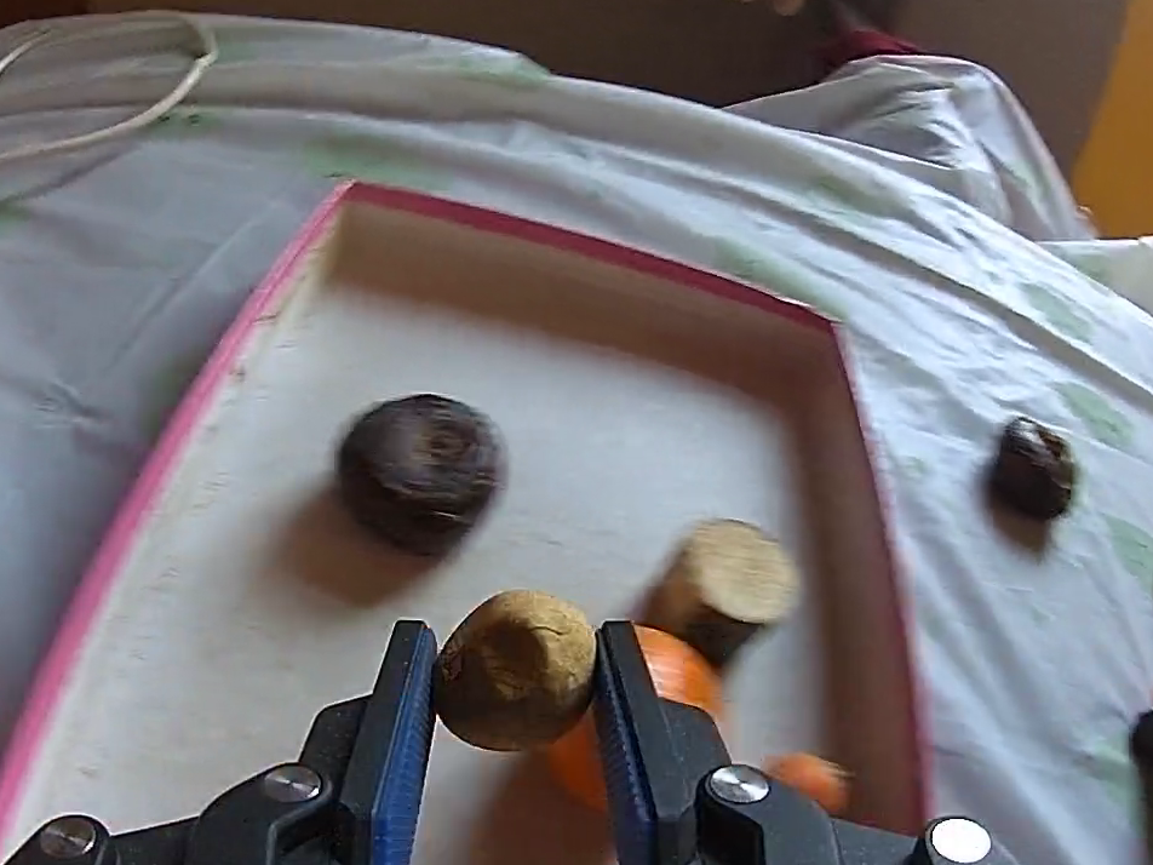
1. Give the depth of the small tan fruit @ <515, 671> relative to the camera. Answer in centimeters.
Approximately 10.7 cm
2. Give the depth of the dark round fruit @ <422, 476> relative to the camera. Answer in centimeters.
Approximately 17.7 cm
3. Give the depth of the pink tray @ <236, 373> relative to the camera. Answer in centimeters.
Approximately 19.2 cm
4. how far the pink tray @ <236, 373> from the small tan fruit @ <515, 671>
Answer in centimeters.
Approximately 12.5 cm
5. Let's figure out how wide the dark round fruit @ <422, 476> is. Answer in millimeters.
Approximately 40 mm
